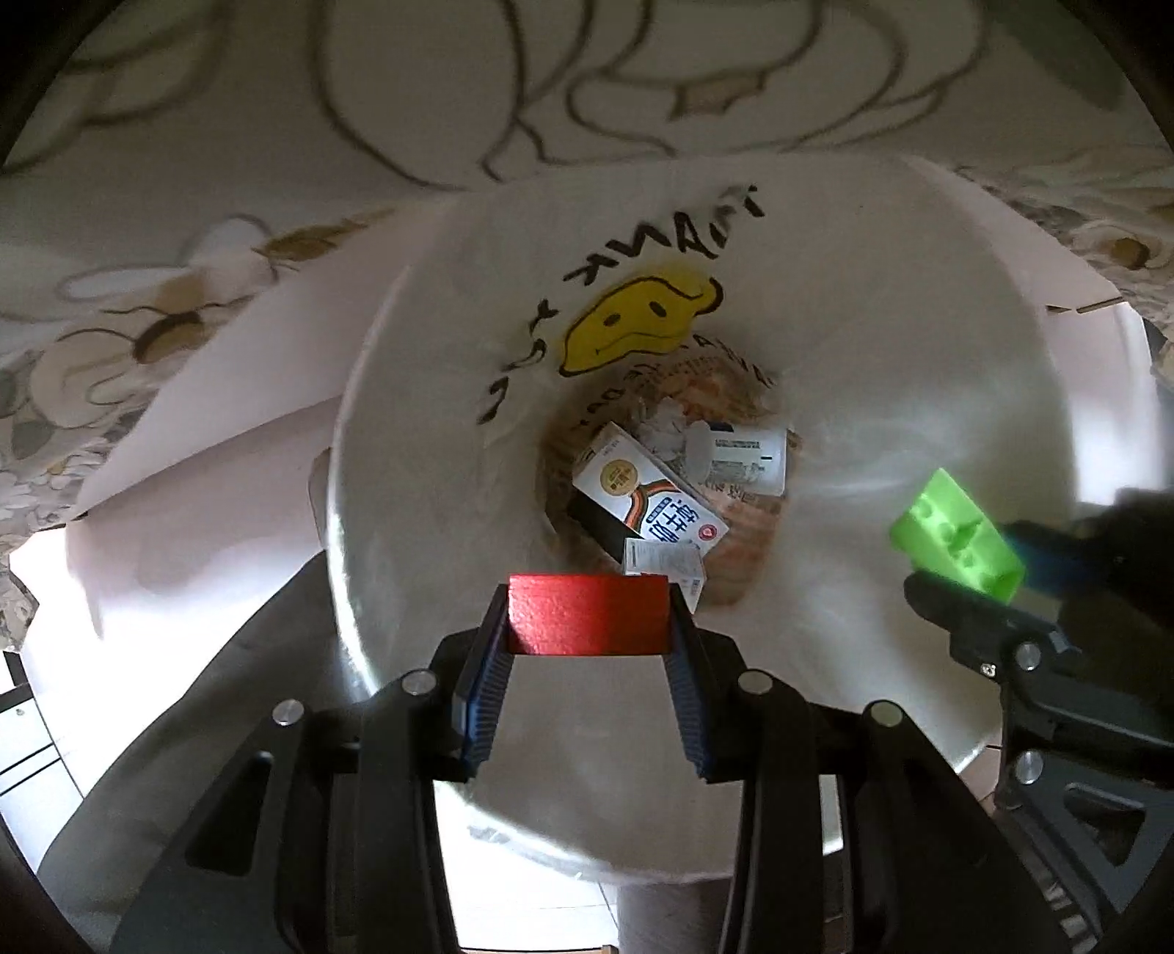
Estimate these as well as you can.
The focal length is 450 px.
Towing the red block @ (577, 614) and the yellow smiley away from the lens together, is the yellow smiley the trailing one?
no
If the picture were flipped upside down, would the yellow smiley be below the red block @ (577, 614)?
yes
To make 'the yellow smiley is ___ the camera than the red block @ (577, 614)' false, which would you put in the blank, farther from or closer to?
closer to
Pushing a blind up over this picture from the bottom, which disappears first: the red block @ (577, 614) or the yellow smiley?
the red block
